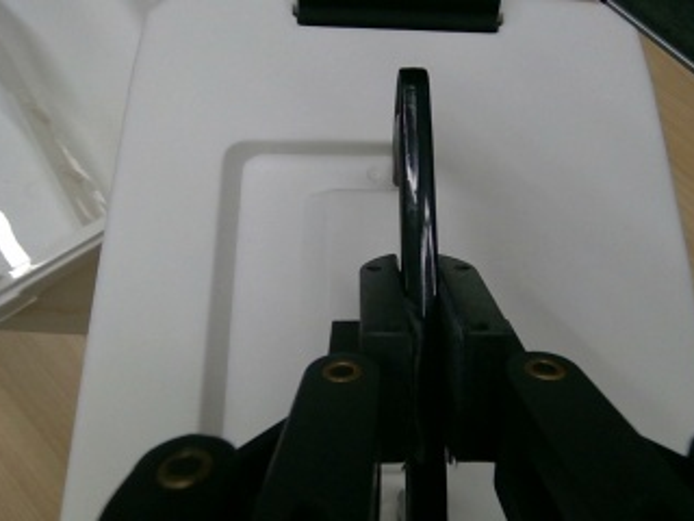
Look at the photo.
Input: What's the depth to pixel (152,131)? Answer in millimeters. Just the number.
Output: 155
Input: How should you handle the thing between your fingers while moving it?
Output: Keep a steady, even grip on its flat sides and move slowly so that it doesn't slip or twist.
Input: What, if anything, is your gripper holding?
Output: A thin, glossy black object
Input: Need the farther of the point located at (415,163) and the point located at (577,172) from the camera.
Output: point located at (577,172)
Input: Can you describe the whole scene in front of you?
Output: A large white plastic surface with a shallow recessed panel lies in front of me, with black gripper fingers over it. Part of a clear, shiny plastic item is at the left, and a light wood-like surface shows around the edges. Something dark is partly visible at the top.
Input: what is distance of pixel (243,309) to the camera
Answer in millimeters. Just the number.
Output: 138
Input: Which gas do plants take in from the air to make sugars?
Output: Carbon dioxide
